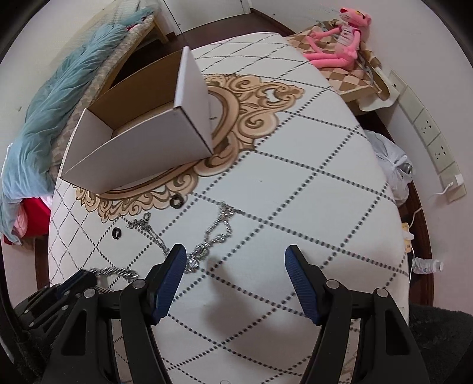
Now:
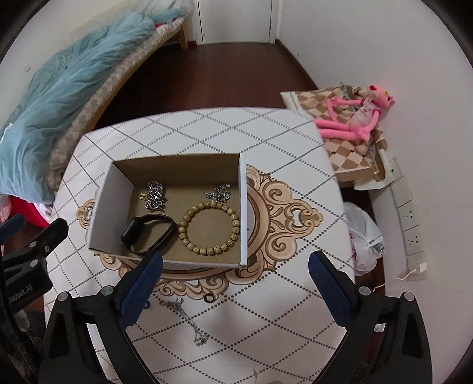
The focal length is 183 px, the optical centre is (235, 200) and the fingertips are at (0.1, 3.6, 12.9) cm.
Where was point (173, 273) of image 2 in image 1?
[140, 187]
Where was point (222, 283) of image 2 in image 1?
[190, 179]
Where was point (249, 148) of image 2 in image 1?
[213, 64]
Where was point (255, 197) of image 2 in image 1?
[221, 91]
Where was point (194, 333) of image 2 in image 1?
[164, 255]
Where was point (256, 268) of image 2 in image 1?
[229, 151]
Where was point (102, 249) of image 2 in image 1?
[79, 183]
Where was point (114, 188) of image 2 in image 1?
[88, 129]
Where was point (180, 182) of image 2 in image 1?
[148, 107]
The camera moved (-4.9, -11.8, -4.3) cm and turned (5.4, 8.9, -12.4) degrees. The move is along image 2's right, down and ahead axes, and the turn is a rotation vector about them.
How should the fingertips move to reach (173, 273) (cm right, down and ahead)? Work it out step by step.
In image 1: (140, 187)
Lens distortion: too large to triangulate
Depth: about 21.2 cm
Right of the camera: about -8.0 cm
Down from the camera: about 9.4 cm
From the fingertips = (right, down, depth) - fingertips = (-8.0, 9.4, 21.2) - (0.1, 3.6, 12.9) = (-8.1, 5.8, 8.3) cm
Is that point where the fingertips would close? no
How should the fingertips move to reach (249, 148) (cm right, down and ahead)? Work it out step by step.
In image 1: (213, 64)
Lens distortion: too large to triangulate
Depth: about 28.9 cm
Right of the camera: about 2.3 cm
Down from the camera: about -8.5 cm
From the fingertips = (right, down, depth) - fingertips = (2.3, -8.5, 28.9) - (0.1, 3.6, 12.9) = (2.2, -12.1, 16.0) cm
Is that point where the fingertips would close? no
